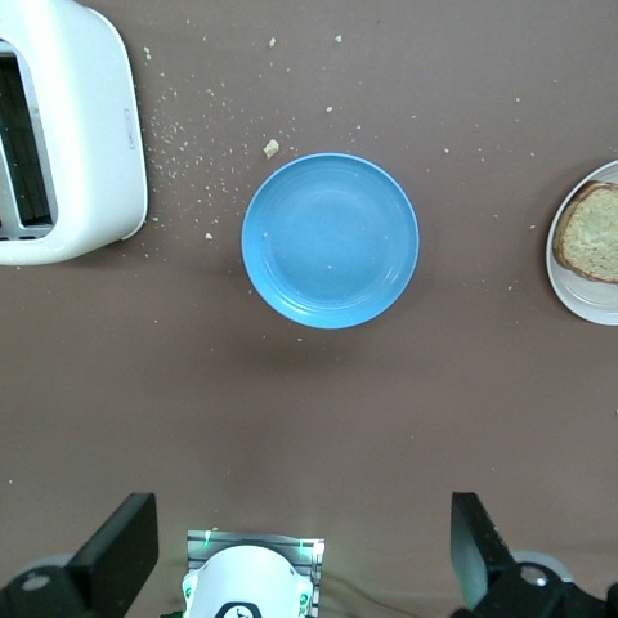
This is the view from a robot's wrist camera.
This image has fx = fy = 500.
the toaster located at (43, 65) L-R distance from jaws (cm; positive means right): -21.0
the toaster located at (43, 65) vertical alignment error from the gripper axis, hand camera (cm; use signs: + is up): +22.9
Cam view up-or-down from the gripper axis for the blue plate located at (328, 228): up
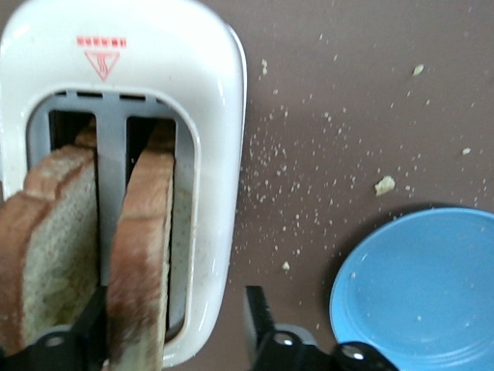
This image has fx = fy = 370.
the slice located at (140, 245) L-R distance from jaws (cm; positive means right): -1.2
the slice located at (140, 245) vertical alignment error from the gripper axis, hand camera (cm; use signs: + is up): +3.6
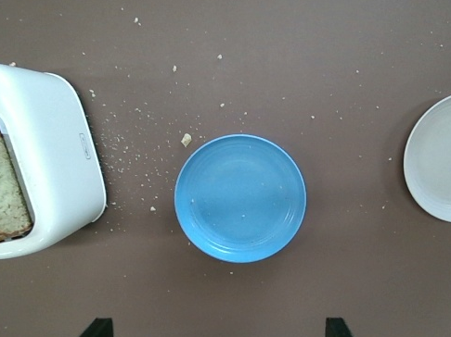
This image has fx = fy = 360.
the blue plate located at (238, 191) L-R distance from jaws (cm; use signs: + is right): +0.2
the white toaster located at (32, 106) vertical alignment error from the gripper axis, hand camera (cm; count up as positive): +13.5
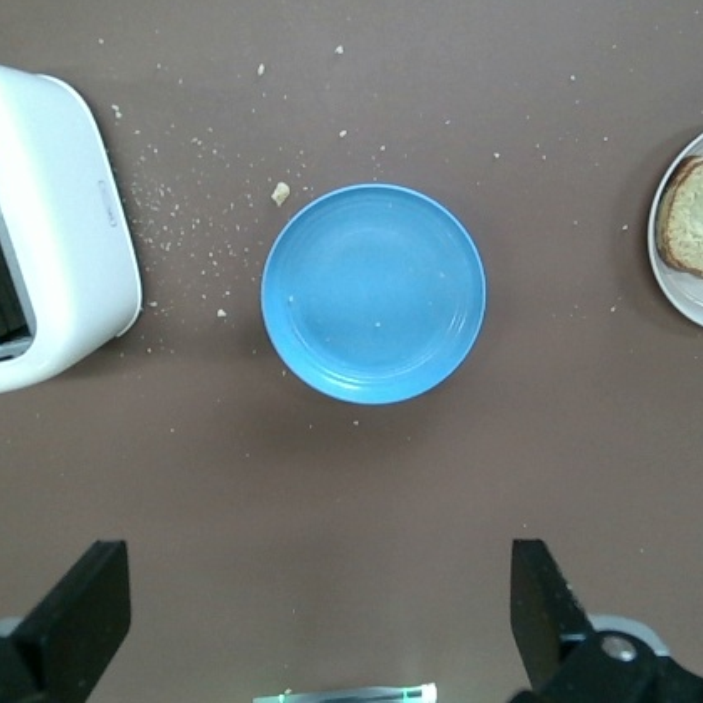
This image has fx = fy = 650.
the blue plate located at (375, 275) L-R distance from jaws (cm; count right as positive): +2.0
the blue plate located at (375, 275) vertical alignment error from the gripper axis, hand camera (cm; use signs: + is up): +5.5
